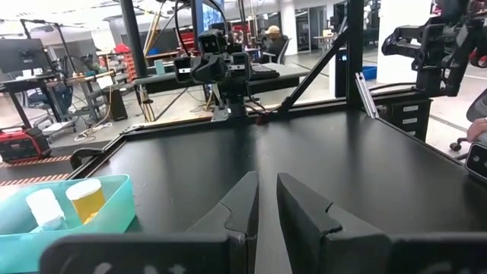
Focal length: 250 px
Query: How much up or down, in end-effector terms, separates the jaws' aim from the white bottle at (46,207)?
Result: 6.6 inches down.
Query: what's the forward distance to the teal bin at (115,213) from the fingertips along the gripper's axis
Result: That'd be 7.3 inches.
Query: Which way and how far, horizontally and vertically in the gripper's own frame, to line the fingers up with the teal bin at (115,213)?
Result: Go 7.5 inches left and 6.2 inches down.
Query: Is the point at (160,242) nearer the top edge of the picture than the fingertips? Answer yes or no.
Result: No.
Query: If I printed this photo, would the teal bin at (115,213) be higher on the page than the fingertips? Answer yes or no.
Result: No.
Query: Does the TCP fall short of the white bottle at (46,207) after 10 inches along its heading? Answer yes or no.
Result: No.
